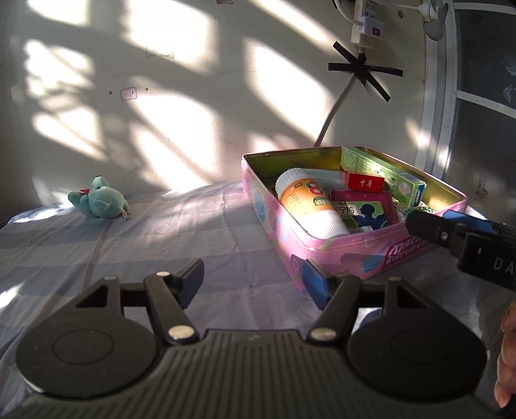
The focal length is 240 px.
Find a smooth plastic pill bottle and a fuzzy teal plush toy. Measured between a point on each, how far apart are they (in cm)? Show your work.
Smooth plastic pill bottle: pixel (306, 203), depth ≈ 23.8 cm
Fuzzy teal plush toy: pixel (100, 203), depth ≈ 34.5 cm
Difference across the image ≈ 30.7 cm
Depth difference = 34.5 - 23.8 = 10.7 cm
Total distance = sqrt(difference across the image^2 + depth difference^2) = sqrt(30.7^2 + 10.7^2) = 32.5 cm
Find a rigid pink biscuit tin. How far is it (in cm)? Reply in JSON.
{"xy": [322, 245], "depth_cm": 20.8}
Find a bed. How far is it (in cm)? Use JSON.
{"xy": [161, 232], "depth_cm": 35.2}
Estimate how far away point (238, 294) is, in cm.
24.5
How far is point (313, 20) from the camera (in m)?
0.39
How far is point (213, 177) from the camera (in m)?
0.52
